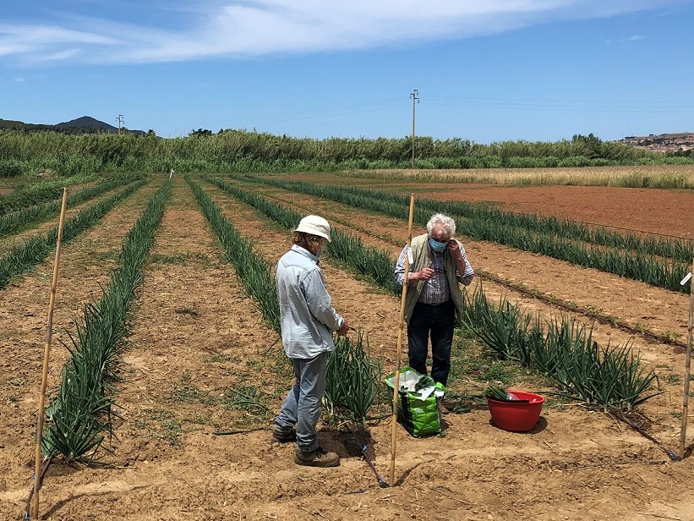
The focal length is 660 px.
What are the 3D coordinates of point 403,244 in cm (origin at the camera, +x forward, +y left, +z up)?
(1297, -112, 31)

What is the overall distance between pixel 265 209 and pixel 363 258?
9179 mm

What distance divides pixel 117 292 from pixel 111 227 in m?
9.56

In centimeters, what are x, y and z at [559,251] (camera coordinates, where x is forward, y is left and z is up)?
(1101, -354, 15)

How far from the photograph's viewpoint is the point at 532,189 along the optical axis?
31.3m

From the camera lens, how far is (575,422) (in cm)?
438

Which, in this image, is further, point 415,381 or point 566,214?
point 566,214

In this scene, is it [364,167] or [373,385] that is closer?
[373,385]

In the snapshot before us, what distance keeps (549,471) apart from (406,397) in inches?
36.9

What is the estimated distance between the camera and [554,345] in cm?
504

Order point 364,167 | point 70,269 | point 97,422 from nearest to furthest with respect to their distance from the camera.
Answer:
point 97,422
point 70,269
point 364,167

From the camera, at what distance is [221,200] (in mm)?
23666

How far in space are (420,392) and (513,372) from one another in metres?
1.46

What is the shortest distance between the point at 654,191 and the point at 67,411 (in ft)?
91.3

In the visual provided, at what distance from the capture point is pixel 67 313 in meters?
7.28

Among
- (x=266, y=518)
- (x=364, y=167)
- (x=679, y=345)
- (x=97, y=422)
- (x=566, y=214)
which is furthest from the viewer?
(x=364, y=167)

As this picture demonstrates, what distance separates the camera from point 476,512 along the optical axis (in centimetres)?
327

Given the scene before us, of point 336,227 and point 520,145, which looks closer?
point 336,227

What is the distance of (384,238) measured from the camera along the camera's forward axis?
14.0 meters

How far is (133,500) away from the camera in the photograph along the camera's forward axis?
10.9ft

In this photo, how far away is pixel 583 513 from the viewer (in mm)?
3250

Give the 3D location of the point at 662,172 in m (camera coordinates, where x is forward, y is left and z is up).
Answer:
(32.57, -15.54, 4.31)

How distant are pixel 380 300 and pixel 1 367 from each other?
420cm
